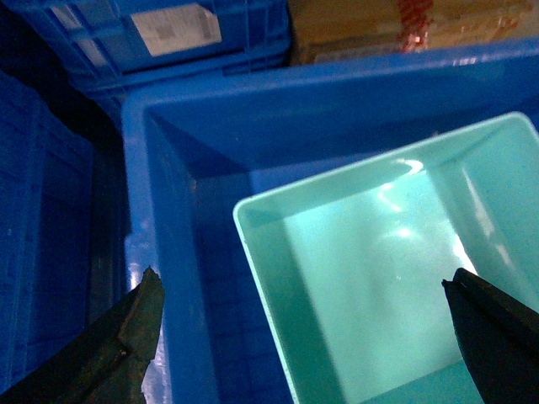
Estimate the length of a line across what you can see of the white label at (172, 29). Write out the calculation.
Actual span ≈ 9.3 cm
Opposite edges: (140, 36), (217, 20)
Apparent span = sqrt((217 - 140)^2 + (36 - 20)^2) = 79 px
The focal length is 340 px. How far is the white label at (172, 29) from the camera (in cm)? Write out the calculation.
Depth = focal length * actual span / apparent span = 340 * 9.3 / 79 = 40.0 cm
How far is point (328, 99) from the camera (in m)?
0.298
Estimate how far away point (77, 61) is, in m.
0.413
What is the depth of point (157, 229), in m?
0.237
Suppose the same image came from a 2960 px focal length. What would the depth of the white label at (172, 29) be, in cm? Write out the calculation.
Depth = focal length * actual span / apparent span = 2960 * 9.3 / 79 = 348.5 cm
